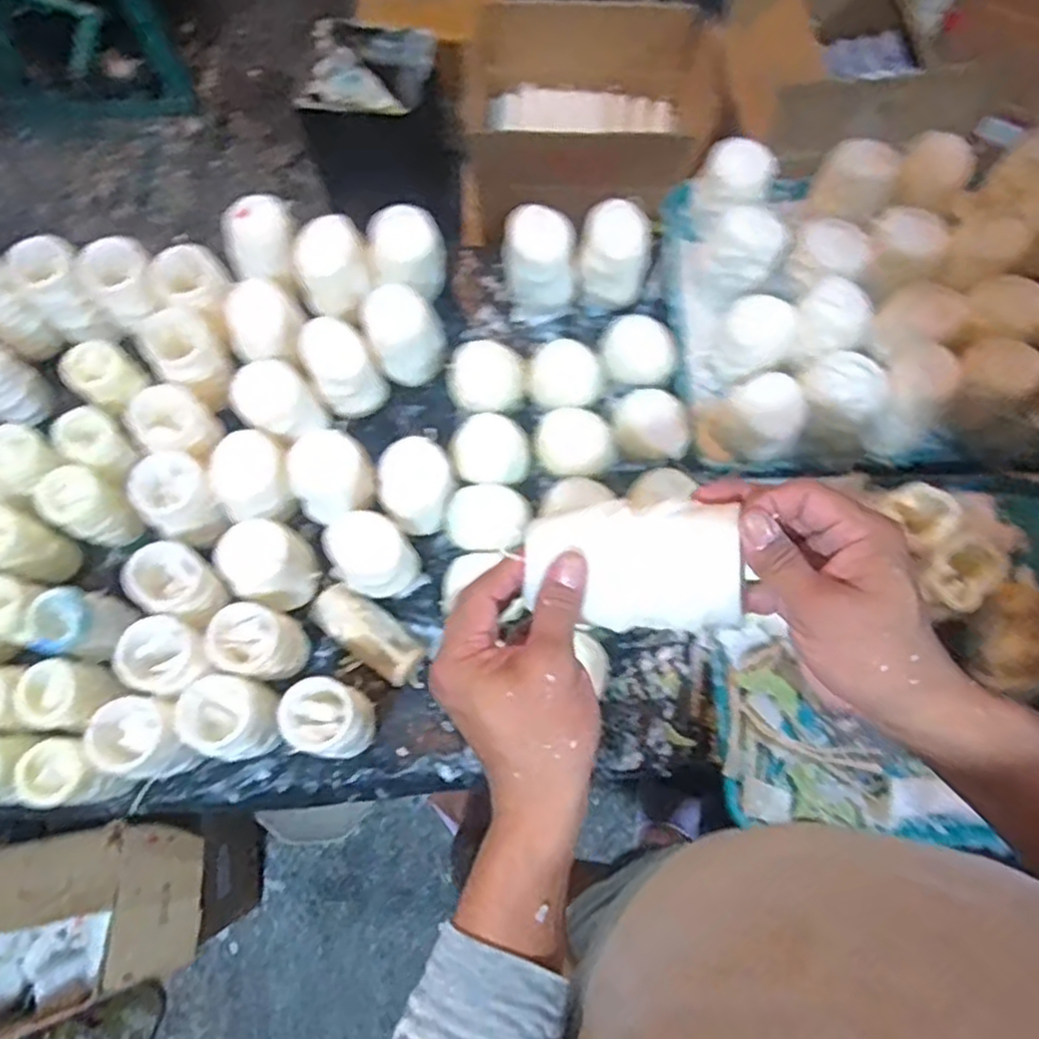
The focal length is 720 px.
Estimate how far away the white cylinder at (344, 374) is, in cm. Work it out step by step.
Opposite edges: (313, 318), (368, 415)
Physical size ≈ 11.0 cm
Size in the image = √((368 − 313)² + (415 − 318)²) = 112 px
Distance from the camera = focal length × physical size ÷ size in the image = 720 × 11.0 ÷ 112 = 70.7 cm
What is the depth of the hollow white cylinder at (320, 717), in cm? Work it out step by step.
Opposite edges: (276, 716), (376, 716)
Physical size ≈ 8.8 cm
Size in the image = 376 − 276 = 100 px
Distance from the camera = focal length × physical size ÷ size in the image = 720 × 8.8 ÷ 100 = 63.4 cm
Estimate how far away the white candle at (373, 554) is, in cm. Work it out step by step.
Opposite edges: (325, 554), (419, 554)
Physical size ≈ 8.9 cm
Size in the image = 419 − 325 = 94 px
Distance from the camera = focal length × physical size ÷ size in the image = 720 × 8.9 ÷ 94 = 68.2 cm
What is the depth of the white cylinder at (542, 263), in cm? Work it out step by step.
Opposite edges: (538, 204), (535, 322)
Physical size ≈ 12.3 cm
Size in the image = √((538 − 535)² + (322 − 204)²) = 118 px
Distance from the camera = focal length × physical size ÷ size in the image = 720 × 12.3 ÷ 118 = 75.1 cm
